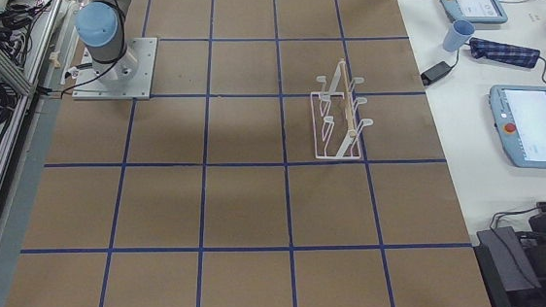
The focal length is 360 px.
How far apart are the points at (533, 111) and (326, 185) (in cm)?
78.1
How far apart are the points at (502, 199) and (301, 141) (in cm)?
62.9
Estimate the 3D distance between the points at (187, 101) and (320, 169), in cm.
47.3
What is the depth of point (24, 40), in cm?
213.1
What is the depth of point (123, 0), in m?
1.109
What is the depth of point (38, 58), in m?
2.098
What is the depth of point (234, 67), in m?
1.240
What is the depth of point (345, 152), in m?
1.065
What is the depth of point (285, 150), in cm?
108.4
